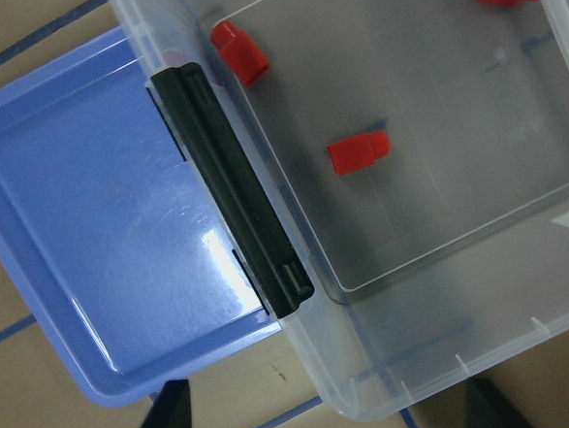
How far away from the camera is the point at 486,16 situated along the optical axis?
440 mm

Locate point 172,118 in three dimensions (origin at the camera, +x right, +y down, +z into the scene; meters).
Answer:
(-0.073, -0.061, 0.293)

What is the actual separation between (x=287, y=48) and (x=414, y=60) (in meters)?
0.128

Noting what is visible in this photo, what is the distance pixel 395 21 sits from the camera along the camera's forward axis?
1.455 ft

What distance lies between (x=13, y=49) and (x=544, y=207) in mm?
569

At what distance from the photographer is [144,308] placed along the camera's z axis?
0.489 meters

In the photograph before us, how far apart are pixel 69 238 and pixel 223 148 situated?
0.267 meters

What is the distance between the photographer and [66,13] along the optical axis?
1.473ft

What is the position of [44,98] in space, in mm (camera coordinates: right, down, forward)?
(-238, -114, 451)

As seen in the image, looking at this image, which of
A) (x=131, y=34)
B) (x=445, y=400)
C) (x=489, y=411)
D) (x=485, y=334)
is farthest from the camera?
(x=445, y=400)

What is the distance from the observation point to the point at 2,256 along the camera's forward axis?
456 mm

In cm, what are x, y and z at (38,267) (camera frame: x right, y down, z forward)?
(-25.7, 5.6, 47.4)

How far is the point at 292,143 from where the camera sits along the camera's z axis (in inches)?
18.18

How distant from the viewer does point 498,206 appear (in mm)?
469

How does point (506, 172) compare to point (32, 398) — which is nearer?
point (506, 172)

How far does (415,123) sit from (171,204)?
0.874 ft

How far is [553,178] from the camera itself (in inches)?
18.24

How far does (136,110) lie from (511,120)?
0.383 m

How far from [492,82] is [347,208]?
0.637 feet

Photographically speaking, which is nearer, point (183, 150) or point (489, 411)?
point (489, 411)

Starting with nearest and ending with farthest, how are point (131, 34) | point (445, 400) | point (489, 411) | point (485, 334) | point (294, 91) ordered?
point (489, 411) → point (131, 34) → point (485, 334) → point (294, 91) → point (445, 400)

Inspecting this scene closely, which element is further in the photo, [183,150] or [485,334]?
[485,334]

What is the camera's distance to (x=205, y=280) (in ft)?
1.589
